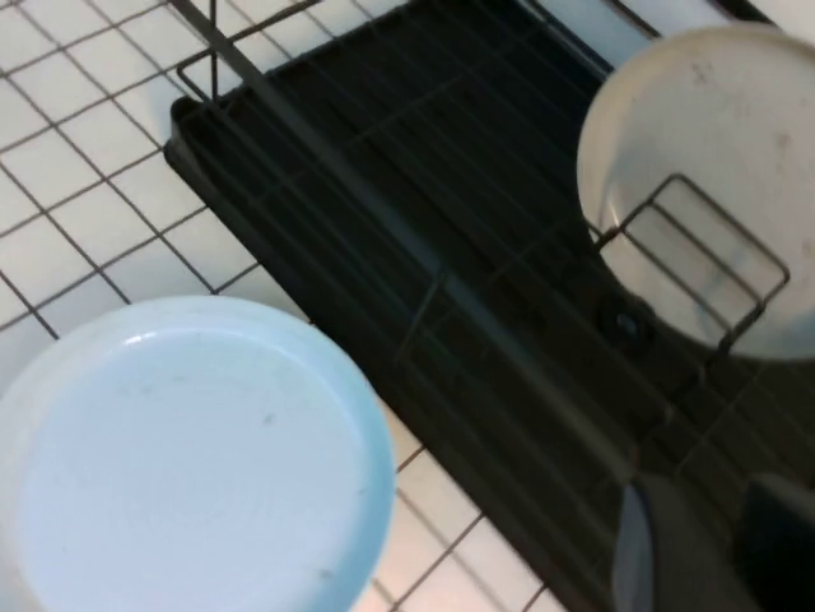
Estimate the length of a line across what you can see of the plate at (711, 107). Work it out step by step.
True span ≈ 18.3 cm
Opposite edges: (696, 31), (696, 339)
Span in the image = 339 - 31 = 308 px
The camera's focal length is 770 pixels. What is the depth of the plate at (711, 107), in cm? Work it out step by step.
Distance = focal length × true span / span in the image = 770 × 18.3 / 308 = 45.8 cm
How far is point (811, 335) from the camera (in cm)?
46.0
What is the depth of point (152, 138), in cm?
47.4
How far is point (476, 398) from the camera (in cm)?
46.5
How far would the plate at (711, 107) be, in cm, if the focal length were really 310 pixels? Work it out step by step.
Distance = focal length × true span / span in the image = 310 × 18.3 / 308 = 18.4 cm
